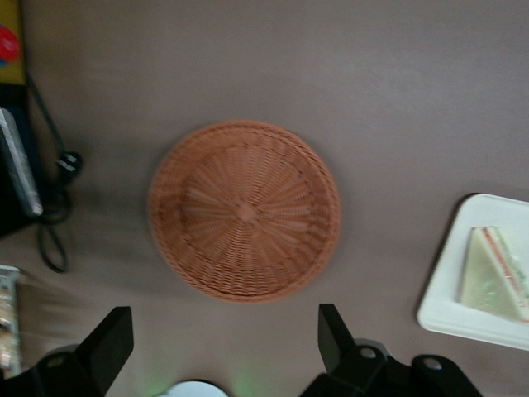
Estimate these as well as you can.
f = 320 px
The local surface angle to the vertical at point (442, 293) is 89 degrees.
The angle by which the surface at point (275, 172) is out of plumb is 88 degrees.
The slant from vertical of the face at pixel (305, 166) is 35 degrees.
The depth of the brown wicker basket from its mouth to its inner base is 4.2 centimetres.
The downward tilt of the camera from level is 74 degrees.
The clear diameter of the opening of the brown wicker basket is 27.5 centimetres.
